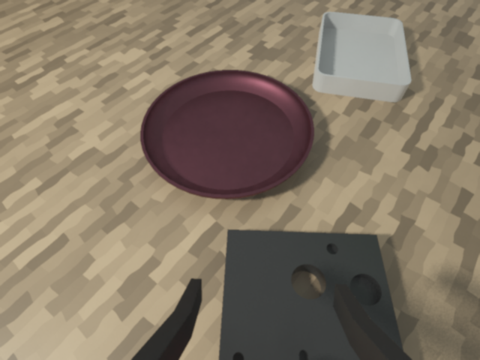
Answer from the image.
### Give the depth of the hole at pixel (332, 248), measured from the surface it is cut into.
approx. 0.6 cm

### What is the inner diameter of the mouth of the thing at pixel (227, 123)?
approx. 17.5 cm

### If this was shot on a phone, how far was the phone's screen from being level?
approx. 34°

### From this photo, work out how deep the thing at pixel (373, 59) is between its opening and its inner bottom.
approx. 2.3 cm

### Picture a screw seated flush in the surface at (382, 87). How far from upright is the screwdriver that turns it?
approx. 89°

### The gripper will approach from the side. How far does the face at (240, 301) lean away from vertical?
approx. 90°

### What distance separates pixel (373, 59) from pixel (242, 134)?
approx. 22.4 cm

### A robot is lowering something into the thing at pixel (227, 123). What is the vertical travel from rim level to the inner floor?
approx. 1.6 cm

